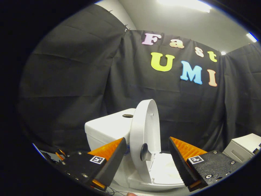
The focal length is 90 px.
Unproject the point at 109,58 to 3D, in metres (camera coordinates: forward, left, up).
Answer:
(0.992, 0.289, 0.547)

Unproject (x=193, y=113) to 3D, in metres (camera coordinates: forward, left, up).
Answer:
(0.857, -0.738, -0.218)

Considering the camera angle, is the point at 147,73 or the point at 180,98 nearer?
the point at 180,98

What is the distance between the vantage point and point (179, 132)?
0.890m

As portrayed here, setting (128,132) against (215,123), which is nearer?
(128,132)

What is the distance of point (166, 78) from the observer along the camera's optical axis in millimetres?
966

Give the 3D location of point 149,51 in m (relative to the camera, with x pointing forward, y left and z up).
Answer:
(1.059, -0.222, 0.739)

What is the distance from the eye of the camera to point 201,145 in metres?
0.804

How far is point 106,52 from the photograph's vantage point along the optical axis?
947 millimetres

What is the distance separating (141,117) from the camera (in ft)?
0.691

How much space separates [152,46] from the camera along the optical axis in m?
1.068

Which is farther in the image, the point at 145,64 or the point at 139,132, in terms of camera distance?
the point at 145,64

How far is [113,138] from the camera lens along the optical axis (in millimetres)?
172

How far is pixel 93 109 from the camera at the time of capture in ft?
2.926

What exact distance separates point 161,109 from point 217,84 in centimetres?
94.3

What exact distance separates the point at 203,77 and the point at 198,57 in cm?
37.8

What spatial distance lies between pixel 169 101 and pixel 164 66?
0.514 m

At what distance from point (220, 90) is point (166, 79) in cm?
84.6

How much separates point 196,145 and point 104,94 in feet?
4.872

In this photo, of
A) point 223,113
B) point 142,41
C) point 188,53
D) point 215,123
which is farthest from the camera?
point 142,41

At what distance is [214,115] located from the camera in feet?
2.521

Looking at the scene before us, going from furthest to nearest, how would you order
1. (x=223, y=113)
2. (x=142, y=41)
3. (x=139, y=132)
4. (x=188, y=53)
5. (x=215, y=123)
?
(x=142, y=41), (x=188, y=53), (x=215, y=123), (x=223, y=113), (x=139, y=132)

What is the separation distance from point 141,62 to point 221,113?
1.316 m
